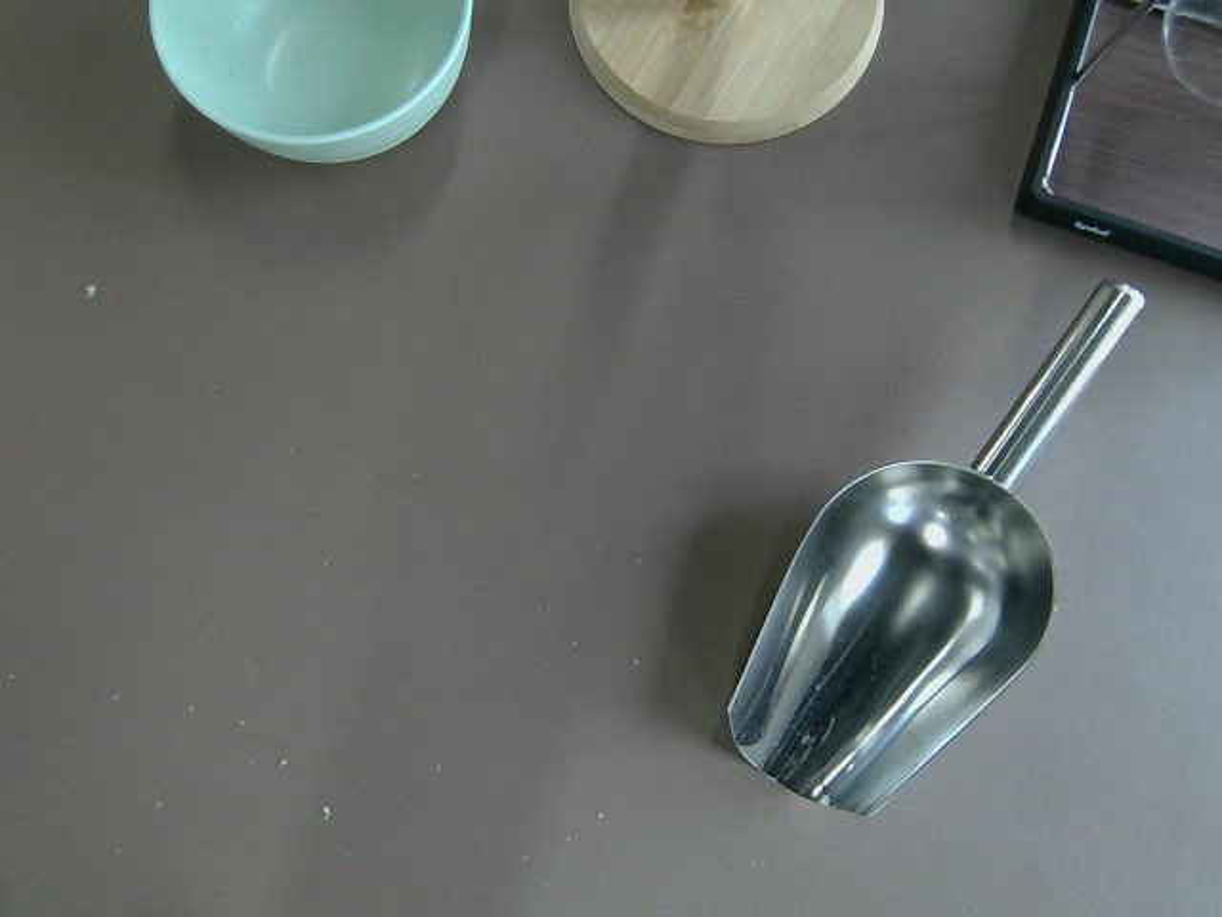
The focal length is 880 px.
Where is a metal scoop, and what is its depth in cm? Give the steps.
Position in the image: (909, 610)
Edges: (886, 468), (1045, 627)
Span in pixels = √((1045 - 886)² + (627 - 468)²) = 225 px
Real span ≈ 8.6 cm
Distance = focal length · real span / span in pixels = 880 · 8.6 / 225 = 33.6 cm
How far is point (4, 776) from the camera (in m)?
0.367
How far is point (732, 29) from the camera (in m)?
0.415
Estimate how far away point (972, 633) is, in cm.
35.4
